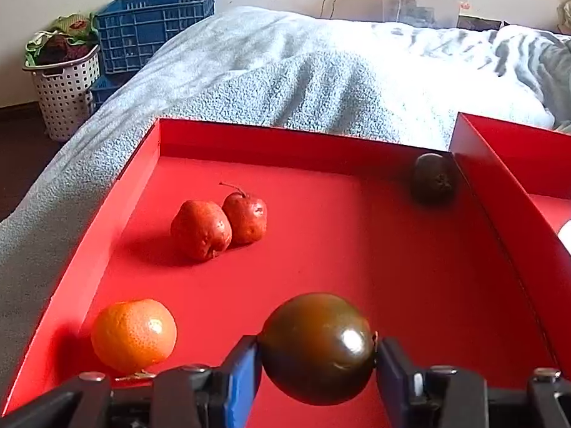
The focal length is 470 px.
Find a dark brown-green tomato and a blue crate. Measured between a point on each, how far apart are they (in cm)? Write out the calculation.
Dark brown-green tomato: at (315, 343), depth ≈ 13.3 cm
Blue crate: at (134, 25), depth ≈ 153.8 cm
Difference in the image plane ≈ 109.3 cm
Depth difference = 153.8 - 13.3 = 140.5 cm
Straight-line distance = √(difference in the image plane² + depth difference²) = √(109.3² + 140.5²) = 178.0 cm
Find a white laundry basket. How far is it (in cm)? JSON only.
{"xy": [62, 87], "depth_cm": 152.6}
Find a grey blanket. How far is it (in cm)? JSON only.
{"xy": [419, 67], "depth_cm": 48.9}
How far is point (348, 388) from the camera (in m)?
0.134
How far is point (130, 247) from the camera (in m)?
0.273
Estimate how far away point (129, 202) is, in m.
0.295
